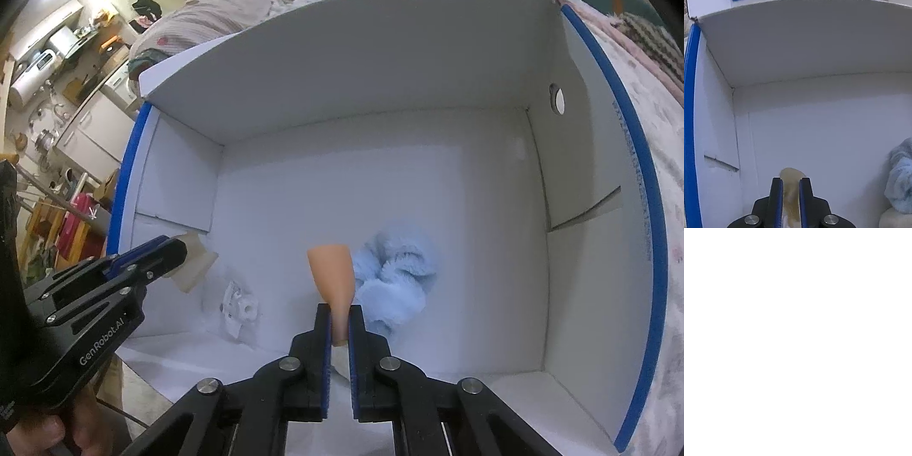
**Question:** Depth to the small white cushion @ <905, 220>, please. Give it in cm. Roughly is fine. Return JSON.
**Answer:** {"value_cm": 15}

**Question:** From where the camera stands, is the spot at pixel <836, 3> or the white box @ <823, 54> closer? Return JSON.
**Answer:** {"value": "spot at pixel <836, 3>"}

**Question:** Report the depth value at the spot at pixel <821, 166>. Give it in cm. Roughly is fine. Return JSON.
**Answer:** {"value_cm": 20}

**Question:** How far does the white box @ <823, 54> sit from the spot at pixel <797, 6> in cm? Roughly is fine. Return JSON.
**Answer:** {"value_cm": 8}

